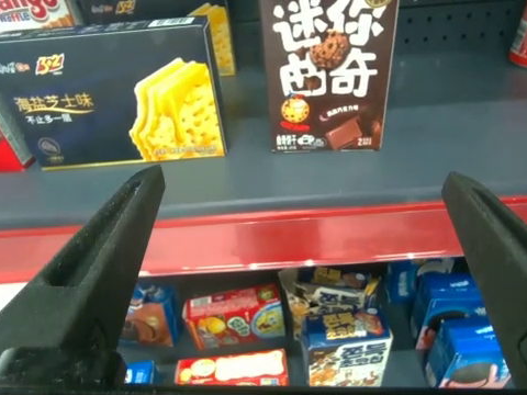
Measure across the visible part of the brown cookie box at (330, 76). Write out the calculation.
True span ≈ 9.1 cm
Edge pixels: (267, 76), (390, 76)
Span in the image = 390 − 267 = 123 px
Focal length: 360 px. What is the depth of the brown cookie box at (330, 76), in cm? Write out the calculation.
Depth = focal length × true span ÷ span in the image = 360 × 9.1 ÷ 123 = 26.6 cm
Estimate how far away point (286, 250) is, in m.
0.261
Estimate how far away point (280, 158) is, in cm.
30.4
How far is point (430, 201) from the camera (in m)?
0.257
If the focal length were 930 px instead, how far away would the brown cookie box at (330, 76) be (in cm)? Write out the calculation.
Depth = focal length × true span ÷ span in the image = 930 × 9.1 ÷ 123 = 68.8 cm
